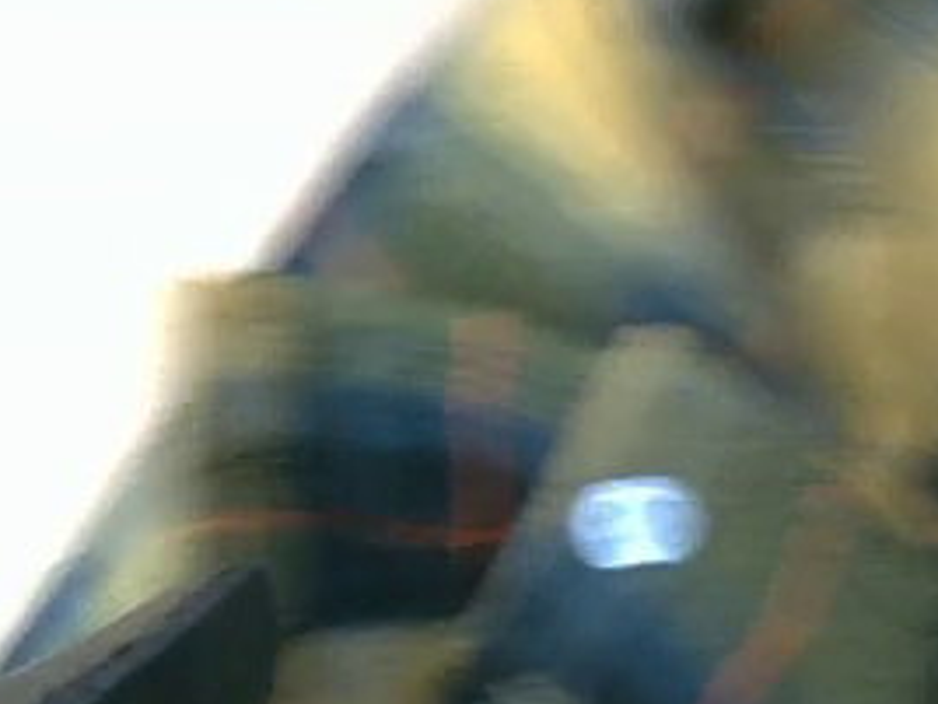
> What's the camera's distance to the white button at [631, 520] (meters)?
About 0.189 m.
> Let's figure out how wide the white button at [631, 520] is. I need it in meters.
About 0.013 m, judging by the image.
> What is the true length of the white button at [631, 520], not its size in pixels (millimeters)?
That's around 19 mm.
